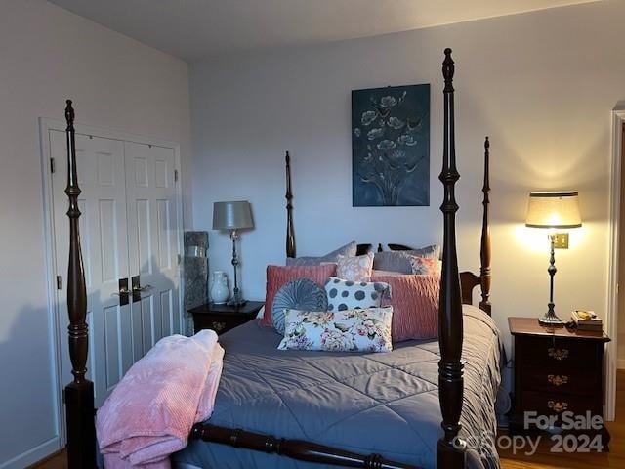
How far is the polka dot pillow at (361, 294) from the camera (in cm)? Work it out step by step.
Opposite edges: (325, 295), (390, 289)
True span ≈ 35.1 cm
Span in pixels = √((390 - 325)² + (295 - 289)²) = 65 px
Focal length ≈ 490 px
Depth = focal length · true span / span in pixels = 490 · 35.1 / 65 = 264.6 cm
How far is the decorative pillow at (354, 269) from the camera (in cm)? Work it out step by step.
Opposite edges: (336, 267), (372, 267)
True span ≈ 22.0 cm
Span in pixels = 372 - 336 = 36 px
Depth = focal length · true span / span in pixels = 490 · 22.0 / 36 = 299.4 cm
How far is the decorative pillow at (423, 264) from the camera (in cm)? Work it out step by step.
Opposite edges: (410, 264), (441, 266)
True span ≈ 19.1 cm
Span in pixels = √((441 - 410)² + (266 - 264)²) = 31 px
Depth = focal length · true span / span in pixels = 490 · 19.1 / 31 = 301.9 cm
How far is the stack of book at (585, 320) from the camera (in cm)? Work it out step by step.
Opposite edges: (571, 320), (602, 321)
True span ≈ 19.3 cm
Span in pixels = √((602 - 571)² + (321 - 320)²) = 31 px
Depth = focal length · true span / span in pixels = 490 · 19.3 / 31 = 305.1 cm
